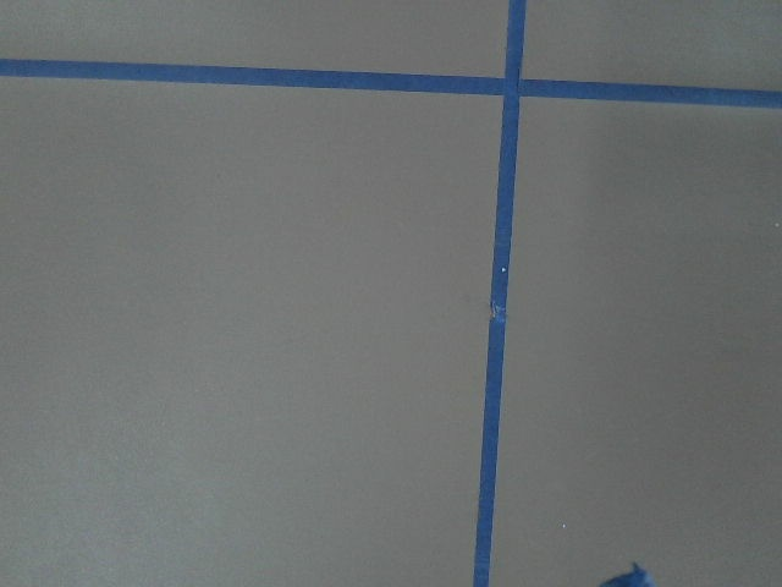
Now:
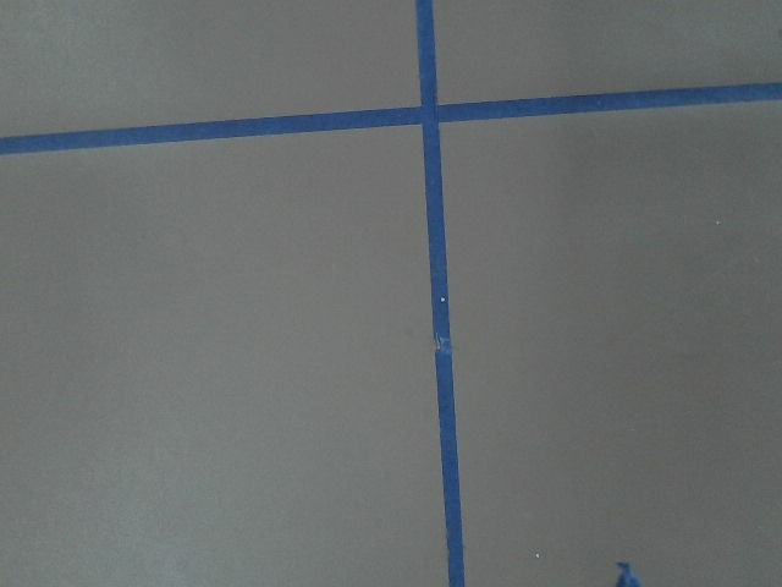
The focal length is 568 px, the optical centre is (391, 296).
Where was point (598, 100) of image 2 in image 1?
[676, 92]
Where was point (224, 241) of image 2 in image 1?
[297, 189]
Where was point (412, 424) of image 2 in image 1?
[459, 387]
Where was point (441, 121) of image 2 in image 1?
[522, 95]
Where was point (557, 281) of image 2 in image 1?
[616, 264]
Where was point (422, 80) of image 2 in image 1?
[508, 52]
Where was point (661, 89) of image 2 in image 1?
[738, 88]
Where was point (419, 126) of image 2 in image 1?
[500, 97]
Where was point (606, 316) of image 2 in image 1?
[658, 302]
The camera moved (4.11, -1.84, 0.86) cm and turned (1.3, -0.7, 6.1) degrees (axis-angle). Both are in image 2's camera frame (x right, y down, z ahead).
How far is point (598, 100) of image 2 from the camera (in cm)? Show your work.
In image 1: (676, 92)
Lens distortion: small
Without the rotation = (676, 92) rotated by (-1.3, 0.7, -6.1) degrees = (660, 76)
Parallax in x = 660 - 598 = 62 px
Pixels from centre = 660 - 391 = 269 px
Depth = (focal length * move right - pixels from centre * move ahead) / parallax = (568 * 4.11 - 269 * 0.86) / 62 = (2334.48 - 231.34) / 62 = 2103.14 / 62 = 33.9 cm
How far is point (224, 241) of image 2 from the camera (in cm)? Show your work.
In image 1: (297, 189)
Lens distortion: small
Without the rotation = (297, 189) rotated by (-1.3, 0.7, -6.1) degrees = (294, 213)
Parallax in x = 294 - 224 = 70 px
Pixels from centre = 294 - 391 = -97 px
Depth = (focal length * move right - pixels from centre * move ahead) / parallax = (568 * 4.11 - (-97) * 0.86) / 70 = (2334.48 - (-83.42)) / 70 = 2417.9 / 70 = 34.5 cm
